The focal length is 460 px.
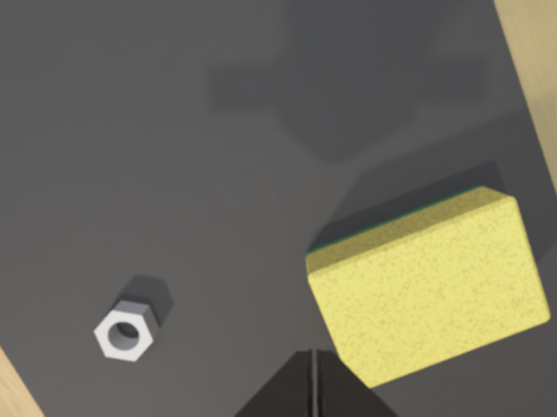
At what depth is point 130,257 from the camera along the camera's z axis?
0.249 metres

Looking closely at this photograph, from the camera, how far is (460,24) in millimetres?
222

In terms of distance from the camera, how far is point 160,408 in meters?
0.267

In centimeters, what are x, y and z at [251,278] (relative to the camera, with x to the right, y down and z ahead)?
(-1.4, 3.8, 25.0)

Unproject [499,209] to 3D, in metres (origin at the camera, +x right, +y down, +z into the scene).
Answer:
(0.098, 0.000, 0.201)

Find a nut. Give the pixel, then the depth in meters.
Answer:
[121, 342], 0.252 meters

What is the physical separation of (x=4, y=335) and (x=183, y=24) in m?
0.190

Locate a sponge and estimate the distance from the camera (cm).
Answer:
(427, 284), 20.8 cm

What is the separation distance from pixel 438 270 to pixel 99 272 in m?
0.173

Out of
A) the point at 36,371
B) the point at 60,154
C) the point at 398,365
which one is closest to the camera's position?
the point at 398,365

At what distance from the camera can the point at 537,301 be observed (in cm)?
20.9

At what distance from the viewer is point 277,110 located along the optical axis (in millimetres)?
233

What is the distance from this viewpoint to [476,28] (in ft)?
0.730

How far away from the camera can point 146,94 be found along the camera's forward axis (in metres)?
0.232

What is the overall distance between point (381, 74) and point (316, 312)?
0.426 feet

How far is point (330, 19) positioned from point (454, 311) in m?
0.151

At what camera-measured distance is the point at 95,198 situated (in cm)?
24.3

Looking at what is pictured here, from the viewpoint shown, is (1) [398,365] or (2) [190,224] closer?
(1) [398,365]

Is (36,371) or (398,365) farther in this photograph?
(36,371)
